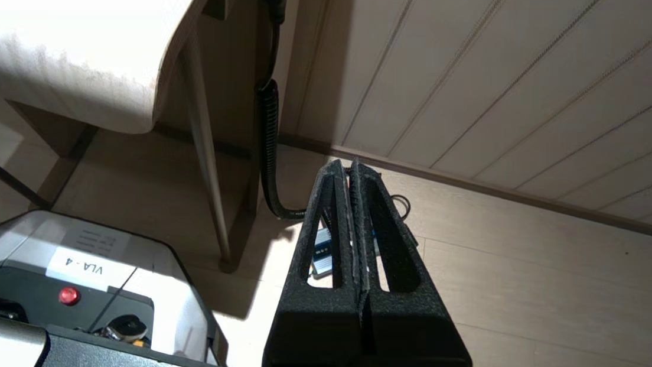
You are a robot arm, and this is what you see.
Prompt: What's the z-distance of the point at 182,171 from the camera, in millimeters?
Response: ~996 mm

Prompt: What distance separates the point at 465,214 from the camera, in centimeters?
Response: ~113.9 cm

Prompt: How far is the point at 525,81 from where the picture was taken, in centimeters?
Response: ~64.0 cm

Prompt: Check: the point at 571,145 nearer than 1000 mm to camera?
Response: yes

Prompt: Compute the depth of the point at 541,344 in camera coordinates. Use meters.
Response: ~1.029 m

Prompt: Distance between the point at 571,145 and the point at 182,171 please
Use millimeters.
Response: ~914 mm

